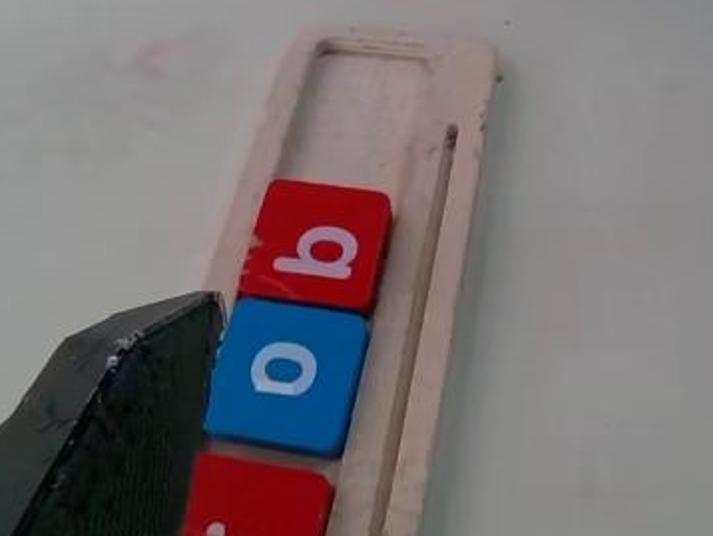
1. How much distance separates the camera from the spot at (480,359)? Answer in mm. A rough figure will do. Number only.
177
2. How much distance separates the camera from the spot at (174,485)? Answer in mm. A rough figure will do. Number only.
86
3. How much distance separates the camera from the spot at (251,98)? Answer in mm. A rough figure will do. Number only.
221
